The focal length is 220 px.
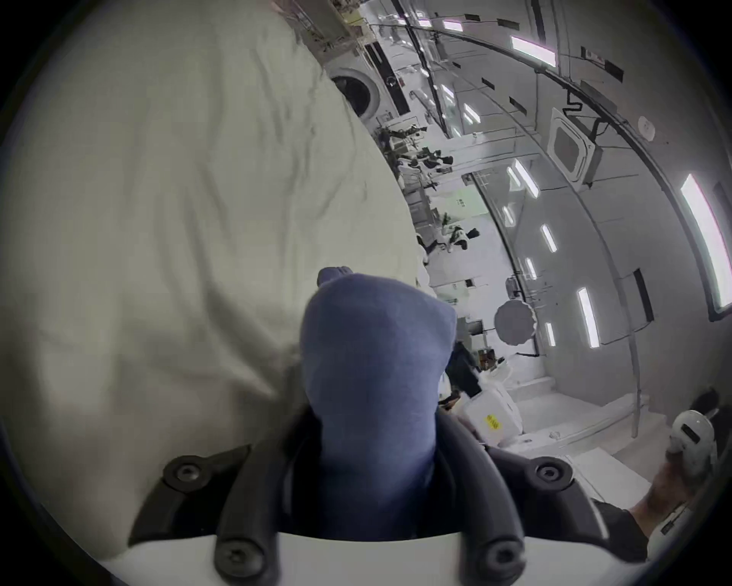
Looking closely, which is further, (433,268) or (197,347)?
(433,268)

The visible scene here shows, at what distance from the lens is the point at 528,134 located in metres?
3.754

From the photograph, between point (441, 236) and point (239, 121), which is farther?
point (441, 236)

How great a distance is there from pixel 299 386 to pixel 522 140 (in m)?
8.325

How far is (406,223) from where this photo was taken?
1.032m

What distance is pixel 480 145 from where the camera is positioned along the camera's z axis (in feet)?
16.673

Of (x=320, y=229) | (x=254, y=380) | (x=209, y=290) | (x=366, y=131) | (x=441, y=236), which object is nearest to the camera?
(x=209, y=290)

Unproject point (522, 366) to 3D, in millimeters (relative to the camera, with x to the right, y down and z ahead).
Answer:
(5635, 2625, 6249)

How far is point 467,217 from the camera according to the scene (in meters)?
4.708

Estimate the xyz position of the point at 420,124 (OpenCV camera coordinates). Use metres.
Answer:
(1.769, -5.488, 5.529)

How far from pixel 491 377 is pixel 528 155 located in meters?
8.534

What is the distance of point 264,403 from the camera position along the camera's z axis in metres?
0.152

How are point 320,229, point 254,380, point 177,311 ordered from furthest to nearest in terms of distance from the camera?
point 320,229 → point 254,380 → point 177,311

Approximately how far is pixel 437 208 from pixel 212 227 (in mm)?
5792

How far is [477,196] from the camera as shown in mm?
4774

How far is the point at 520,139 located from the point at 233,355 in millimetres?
8280

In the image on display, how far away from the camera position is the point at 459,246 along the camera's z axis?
161.26 inches

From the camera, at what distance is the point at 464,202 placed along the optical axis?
4.894m

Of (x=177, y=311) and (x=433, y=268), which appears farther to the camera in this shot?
(x=433, y=268)

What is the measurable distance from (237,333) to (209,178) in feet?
0.418

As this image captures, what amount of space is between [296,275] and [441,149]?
7.351m

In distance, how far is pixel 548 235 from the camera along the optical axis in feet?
16.743

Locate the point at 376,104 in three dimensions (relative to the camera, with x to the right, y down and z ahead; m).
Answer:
(0.067, -1.228, 1.059)
